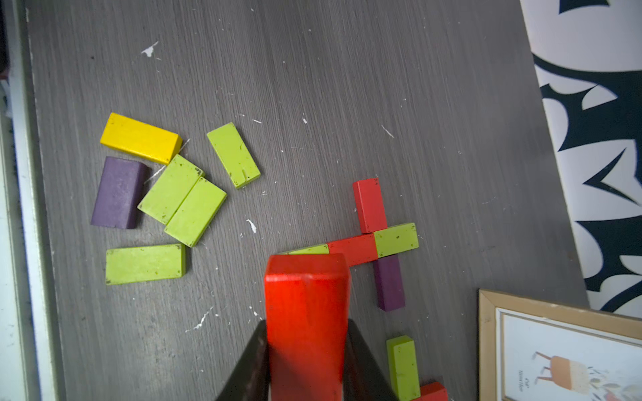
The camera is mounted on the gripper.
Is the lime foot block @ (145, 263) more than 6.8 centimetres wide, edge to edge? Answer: Nope
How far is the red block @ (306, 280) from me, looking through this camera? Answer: Around 7.1 centimetres.
